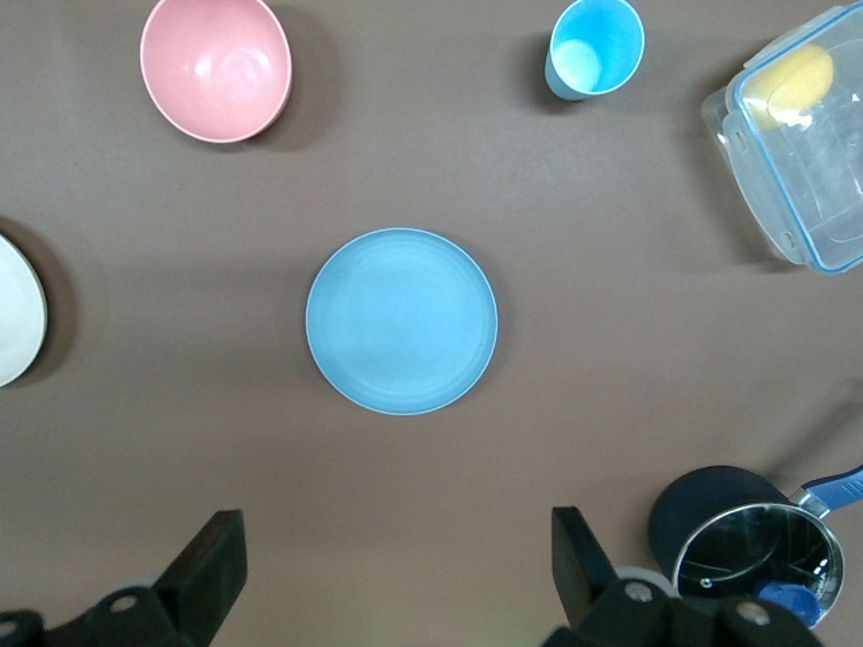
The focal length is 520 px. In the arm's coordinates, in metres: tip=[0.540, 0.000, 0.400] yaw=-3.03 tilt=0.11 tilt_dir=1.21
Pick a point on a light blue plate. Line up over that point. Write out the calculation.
Light blue plate: at (402, 321)
Spot straight below the gripper: (440, 299)
Gap right in the image ≈ -0.041 m
Gap up in the image ≈ -0.024 m
Image right, in the arm's axes = (cos(yaw), sin(yaw)) = (cos(-3.03), sin(-3.03)) = (-0.994, -0.111)
Image up, in the arm's axes = (-sin(yaw), cos(yaw)) = (0.111, -0.994)
Move = gap right * image right + gap up * image up = -0.041 * (-0.994, -0.111) + (-0.024) * (0.111, -0.994) = (0.038, 0.028) m
Target = tip + move = (0.540, 0.000) + (0.038, 0.028) = (0.578, 0.028) m
Distance to move = sqrt(0.038^2 + 0.028^2) = 0.047 m
Lined up before the move (within 0.02 m)? 0.047 >= 0.02, so no
